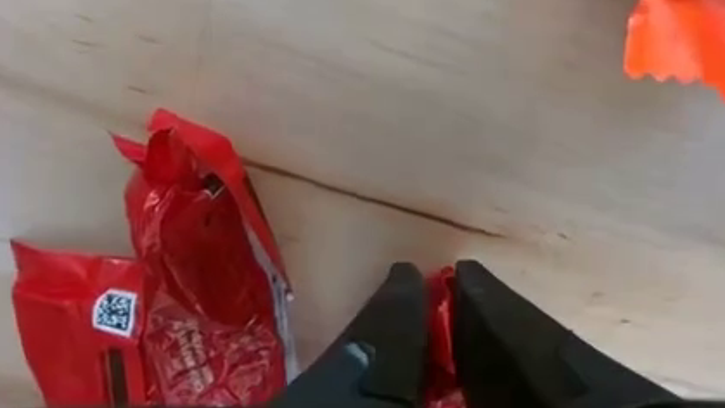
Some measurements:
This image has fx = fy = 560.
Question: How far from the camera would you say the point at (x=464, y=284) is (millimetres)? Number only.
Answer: 97

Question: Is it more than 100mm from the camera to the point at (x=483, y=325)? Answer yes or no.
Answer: no

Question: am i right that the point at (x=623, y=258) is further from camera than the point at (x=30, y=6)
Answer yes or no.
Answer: yes

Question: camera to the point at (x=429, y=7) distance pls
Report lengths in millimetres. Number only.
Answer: 88

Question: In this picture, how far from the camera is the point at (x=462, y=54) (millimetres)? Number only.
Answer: 92

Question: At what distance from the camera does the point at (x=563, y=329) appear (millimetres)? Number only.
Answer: 78

